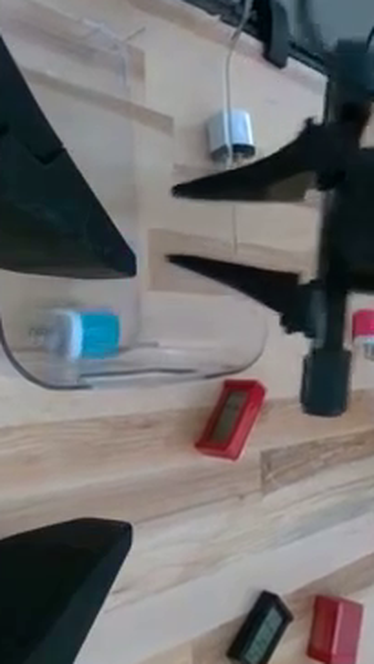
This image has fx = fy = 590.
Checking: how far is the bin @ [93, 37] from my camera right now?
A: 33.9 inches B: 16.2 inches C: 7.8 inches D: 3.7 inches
B

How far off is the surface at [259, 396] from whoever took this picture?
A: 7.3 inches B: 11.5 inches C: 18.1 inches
C

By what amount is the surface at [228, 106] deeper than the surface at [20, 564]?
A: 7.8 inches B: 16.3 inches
B

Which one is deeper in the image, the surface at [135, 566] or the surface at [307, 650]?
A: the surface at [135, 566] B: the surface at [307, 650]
B

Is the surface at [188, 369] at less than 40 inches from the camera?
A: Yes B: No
A

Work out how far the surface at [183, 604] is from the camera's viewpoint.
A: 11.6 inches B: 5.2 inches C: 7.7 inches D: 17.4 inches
D

